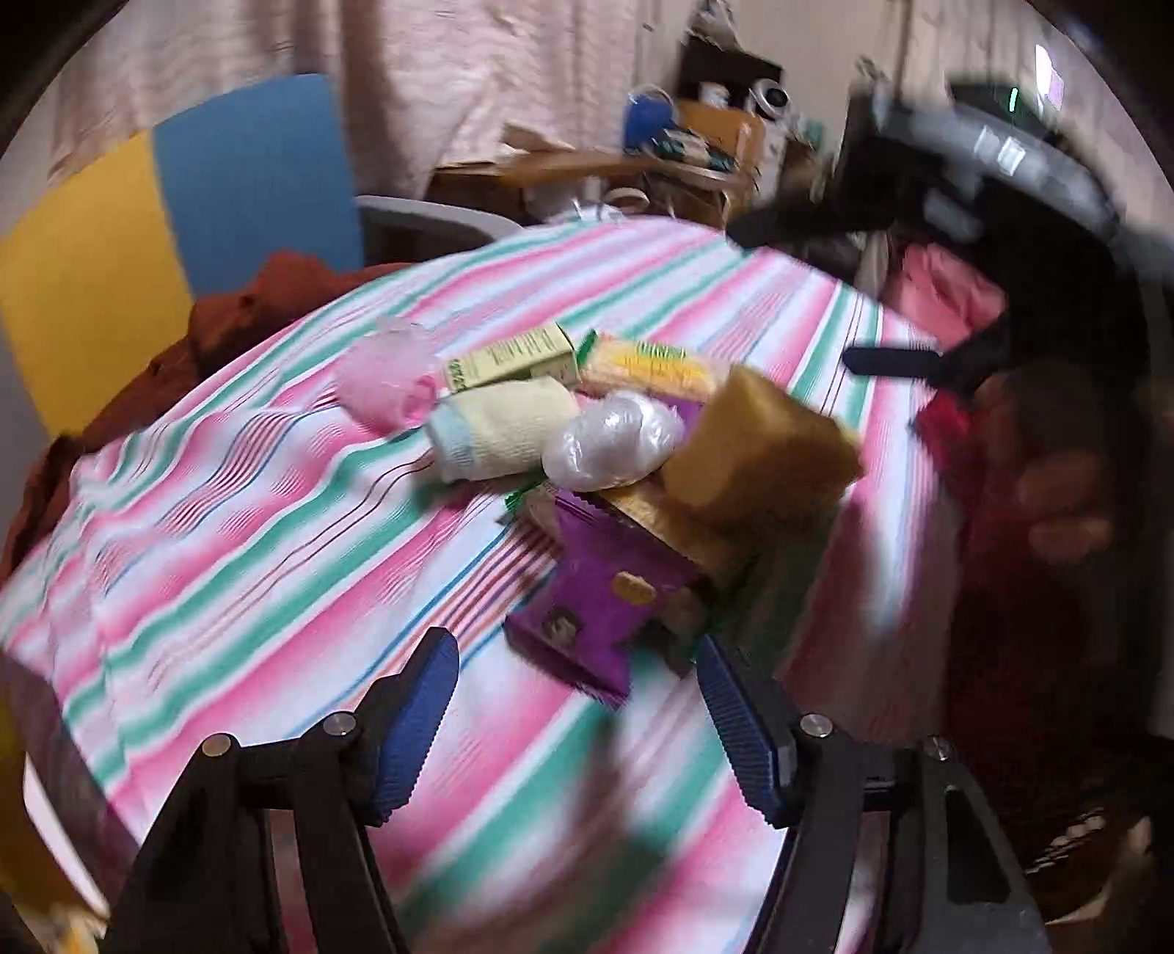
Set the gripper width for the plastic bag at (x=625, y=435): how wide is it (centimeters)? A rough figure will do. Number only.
3
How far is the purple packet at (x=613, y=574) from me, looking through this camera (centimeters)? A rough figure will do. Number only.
14
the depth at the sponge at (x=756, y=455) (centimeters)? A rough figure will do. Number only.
14
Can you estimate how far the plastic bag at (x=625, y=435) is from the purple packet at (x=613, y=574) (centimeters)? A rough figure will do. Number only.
5
